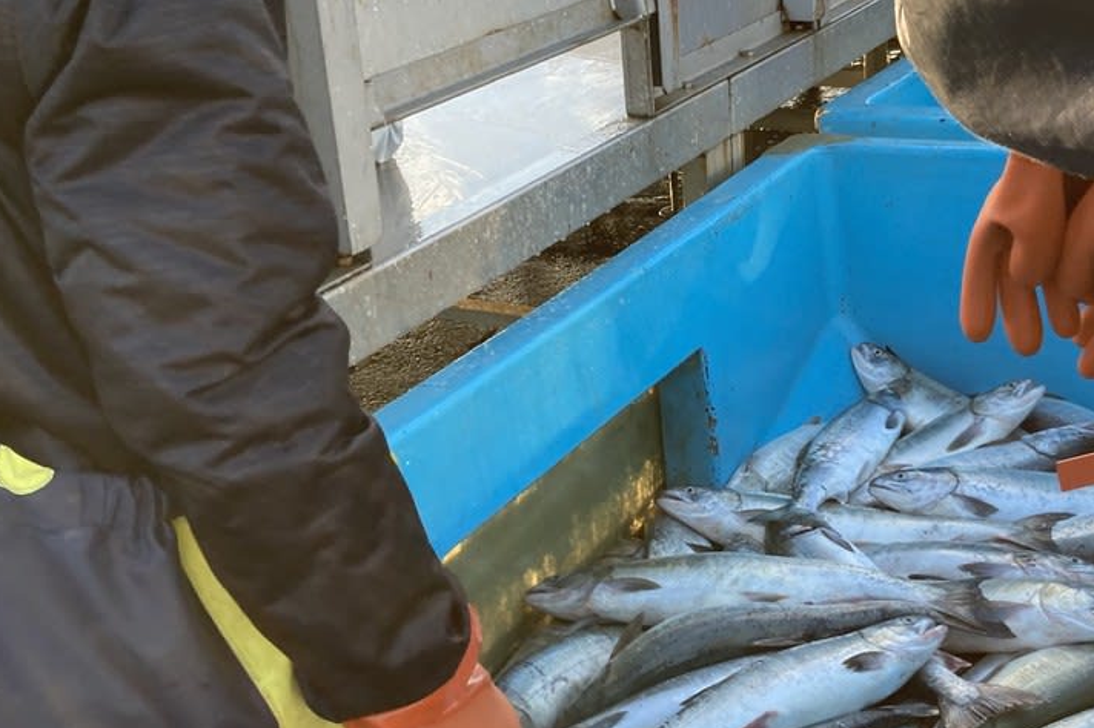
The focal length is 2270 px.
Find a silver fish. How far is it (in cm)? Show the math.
Location: (712, 585)
Opposite edges: (527, 592), (951, 585)
Size in pixels = √((951 - 527)² + (592 - 585)²) = 424 px
Actual size ≈ 46.9 cm
Depth = focal length × actual size / size in pixels = 2270 × 46.9 / 424 = 251.1 cm
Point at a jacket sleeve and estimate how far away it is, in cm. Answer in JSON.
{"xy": [217, 251], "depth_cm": 138.2}
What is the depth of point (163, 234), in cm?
137.0
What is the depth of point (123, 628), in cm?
145.6
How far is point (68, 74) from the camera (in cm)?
135.0
